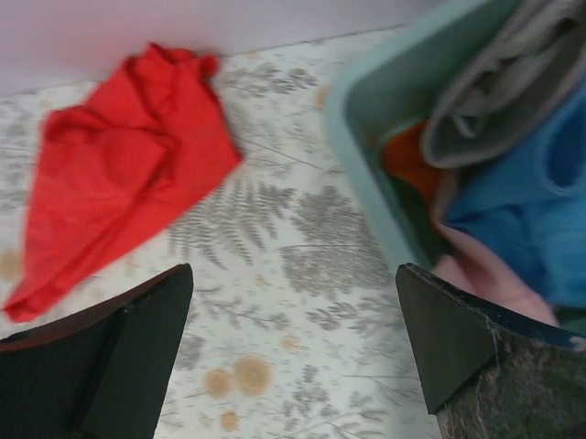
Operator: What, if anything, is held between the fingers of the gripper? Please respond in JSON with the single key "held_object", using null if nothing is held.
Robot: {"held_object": null}
Operator: From the camera, how far is the point at (403, 163)? Answer in inches. Digits only.
Robot: 10.8
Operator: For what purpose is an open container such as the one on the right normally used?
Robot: It is normally used for storing or carrying items.
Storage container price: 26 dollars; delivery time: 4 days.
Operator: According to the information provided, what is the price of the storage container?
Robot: 26 dollars
Operator: camera to the point at (476, 273) distance pls
Answer in inches. Digits only.
Robot: 8.2
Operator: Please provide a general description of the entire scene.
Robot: A red piece of fabric lies on a pale surface printed with grey leaf-like shapes and tan round spots. To the right stands a teal container holding fabric items in grey, blue, pink and orange. The two dark fingers of a gripper are visible at the bottom of the view.
Operator: If I'm looking through this camera, how far away is the point at (526, 192)? Answer in inches. Digits only.
Robot: 6.8
